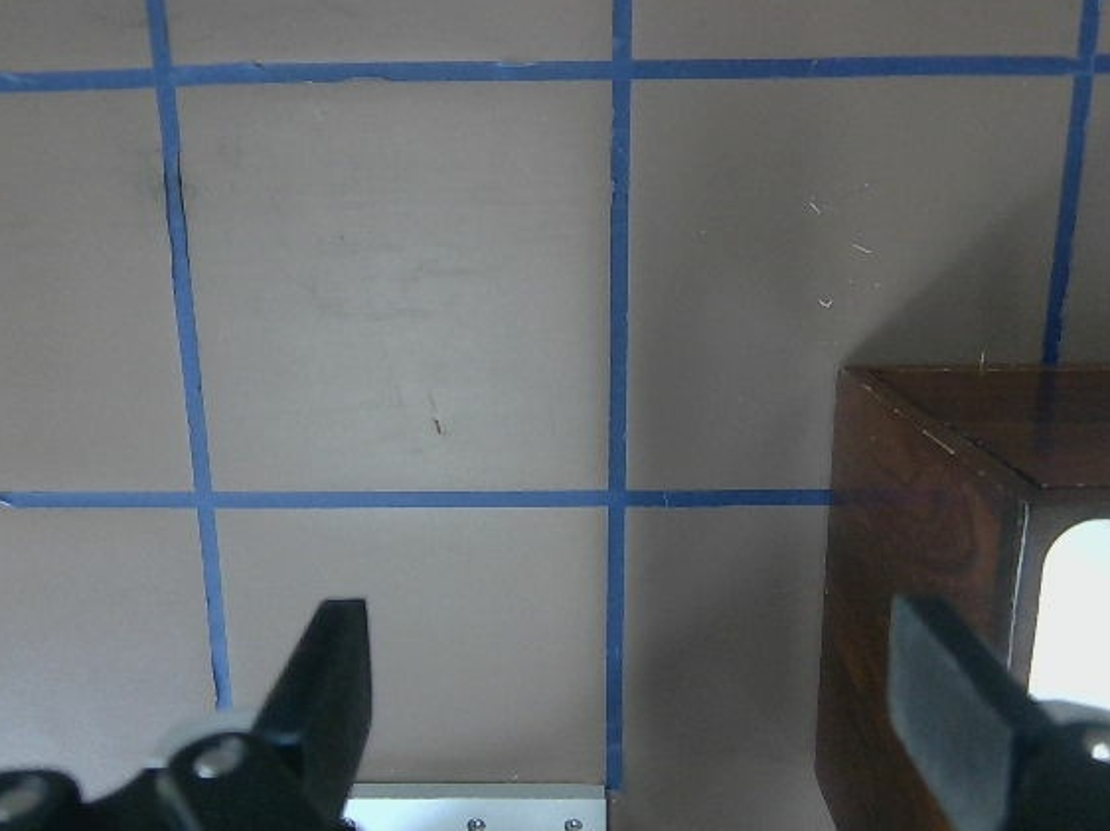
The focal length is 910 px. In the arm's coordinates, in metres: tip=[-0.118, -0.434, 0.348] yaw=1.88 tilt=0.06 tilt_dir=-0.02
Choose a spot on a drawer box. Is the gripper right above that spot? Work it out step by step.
Drawer box: pixel (935, 575)
Going straight down, the gripper lands at: (589, 360)
Offset right in the image ≈ 0.149 m
Offset up in the image ≈ -0.077 m
Image right, in the arm's axes = (cos(yaw), sin(yaw)) = (cos(1.88), sin(1.88)) = (-0.304, 0.953)
Image up, in the arm's axes = (-sin(yaw), cos(yaw)) = (-0.953, -0.304)
Move = offset right × image right + offset up × image up = 0.149 × (-0.304, 0.953) + (-0.077) × (-0.953, -0.304) = (0.028, 0.165) m
New position = tip + move = (-0.118, -0.434) + (0.028, 0.165) = (-0.090, -0.269) m
Length of the move = √(0.028² + 0.165²) = 0.167 m
Lined up (within 0.02 m)? 0.167 ≥ 0.02, so no
